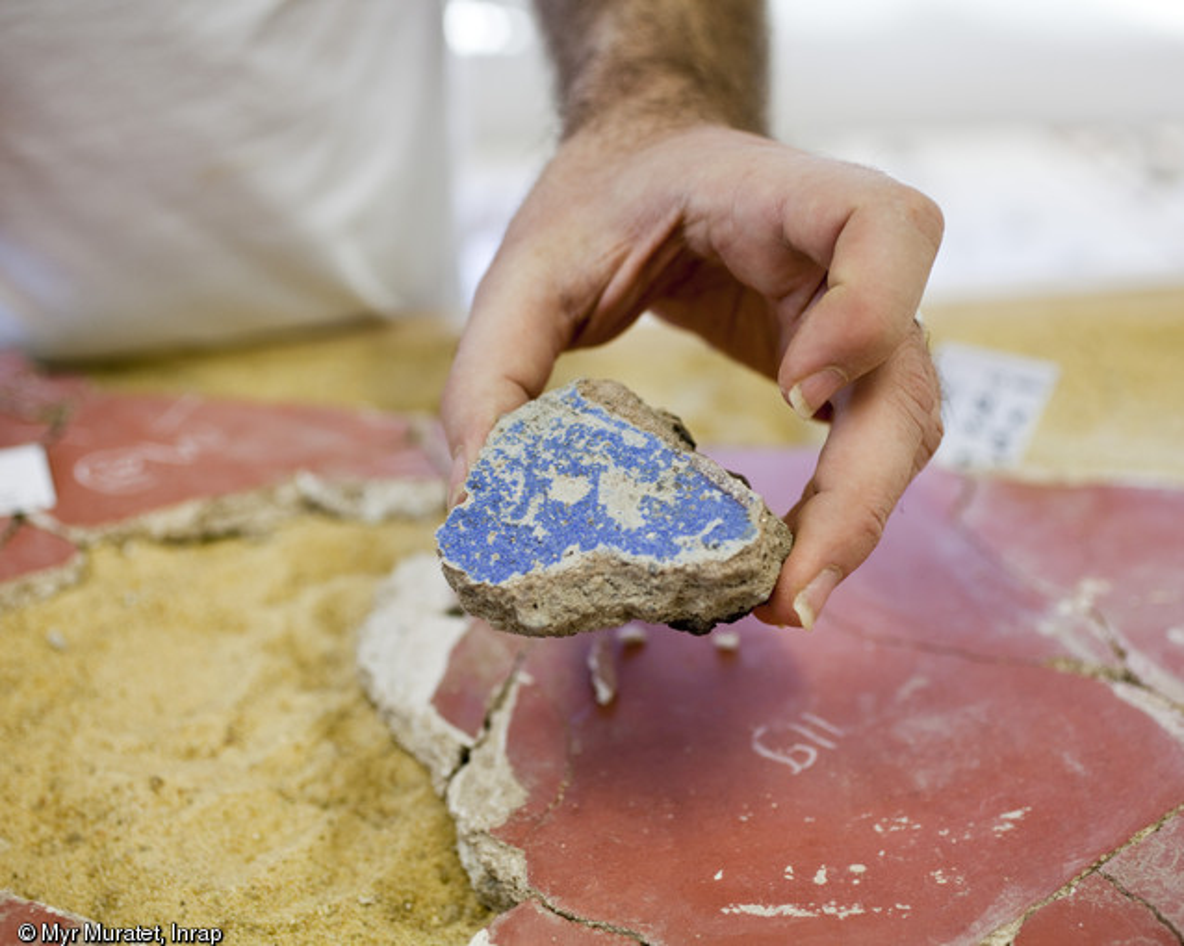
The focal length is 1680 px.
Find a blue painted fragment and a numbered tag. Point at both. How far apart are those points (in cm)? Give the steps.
Blue painted fragment: at (585, 499), depth ≈ 34.8 cm
Numbered tag: at (990, 405), depth ≈ 55.9 cm
Gap in the image plane ≈ 13.7 cm
Depth gap = 55.9 - 34.8 = 21.1 cm
Straight-line distance = √(gap in the image plane² + depth gap²) = √(13.7² + 21.1²) = 25.2 cm
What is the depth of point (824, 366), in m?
0.349
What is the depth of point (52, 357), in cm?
60.5
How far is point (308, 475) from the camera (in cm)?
50.6
